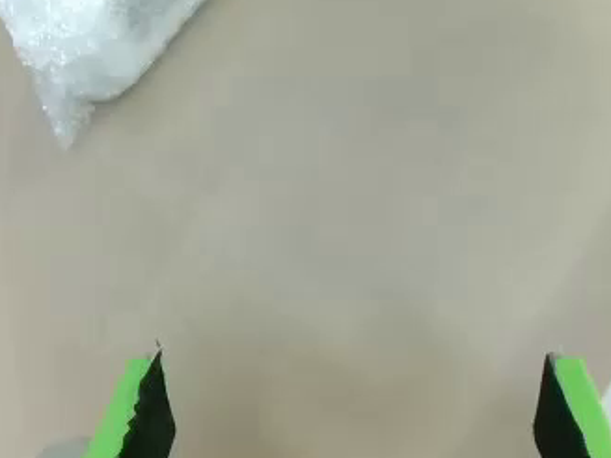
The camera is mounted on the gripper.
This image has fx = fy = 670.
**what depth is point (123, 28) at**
20.5 cm.

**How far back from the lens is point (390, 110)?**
26.3 cm.

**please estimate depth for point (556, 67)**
27.2 cm.

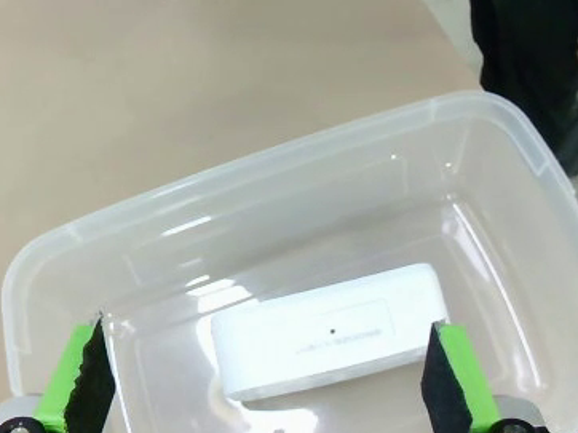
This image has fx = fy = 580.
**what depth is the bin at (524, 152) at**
32.5 cm.

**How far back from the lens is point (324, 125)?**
45.2 cm.

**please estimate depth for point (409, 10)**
49.5 cm.

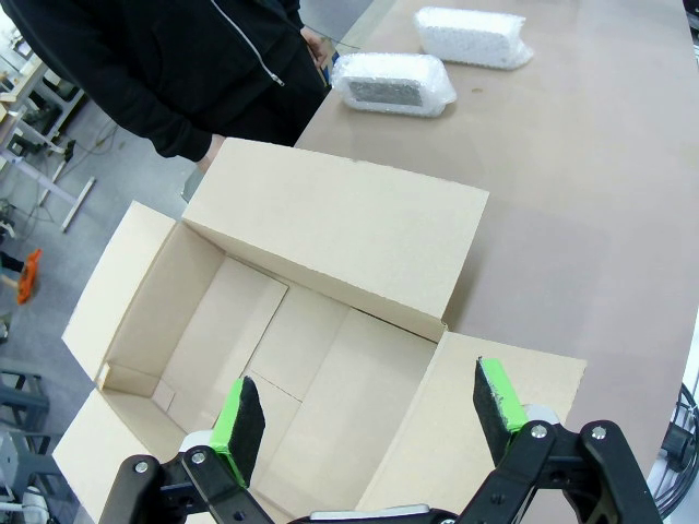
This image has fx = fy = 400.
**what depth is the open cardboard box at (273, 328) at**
47.9 cm.

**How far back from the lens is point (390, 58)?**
49.2 cm.

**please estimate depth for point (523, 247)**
41.3 cm.

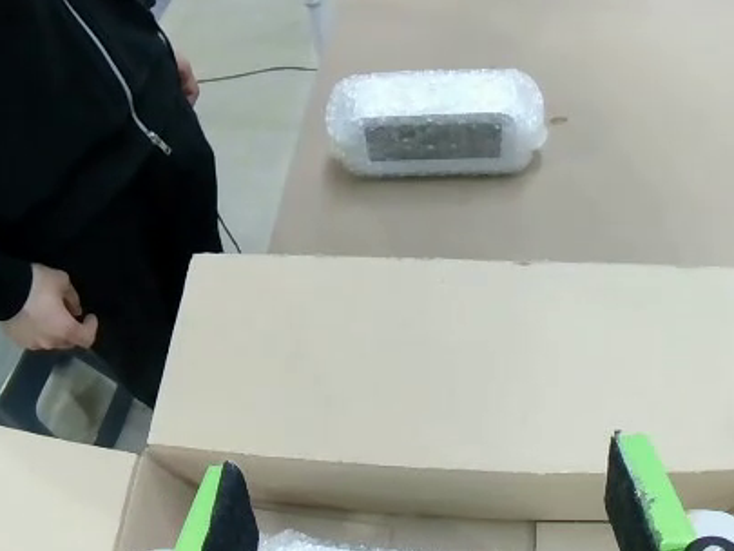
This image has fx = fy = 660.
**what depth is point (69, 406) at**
145.3 cm.

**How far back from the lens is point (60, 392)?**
148.6 cm.

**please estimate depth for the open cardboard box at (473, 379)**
33.5 cm.

